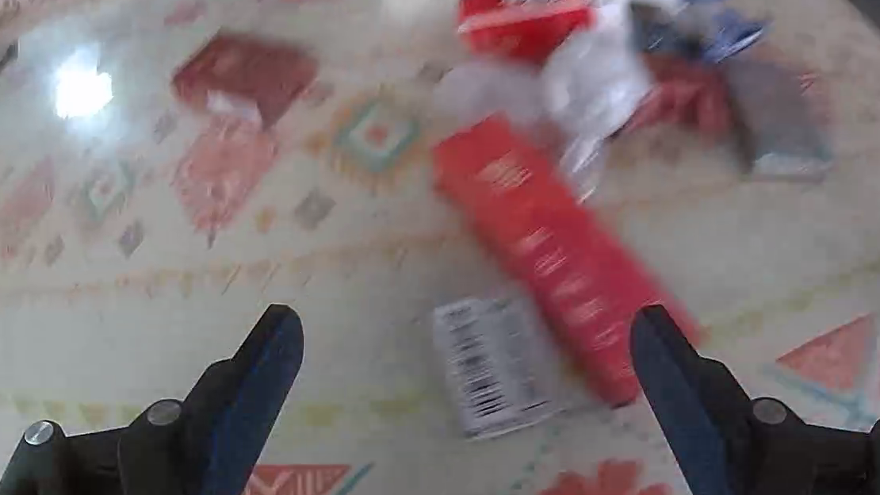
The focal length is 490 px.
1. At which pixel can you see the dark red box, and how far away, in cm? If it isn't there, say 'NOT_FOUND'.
x=245, y=76, 27.2cm
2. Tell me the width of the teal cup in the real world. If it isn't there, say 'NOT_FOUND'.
NOT_FOUND
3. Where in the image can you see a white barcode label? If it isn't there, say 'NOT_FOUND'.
x=495, y=366
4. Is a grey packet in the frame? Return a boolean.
true
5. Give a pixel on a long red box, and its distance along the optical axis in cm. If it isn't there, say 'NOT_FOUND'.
x=542, y=255, 18.3cm
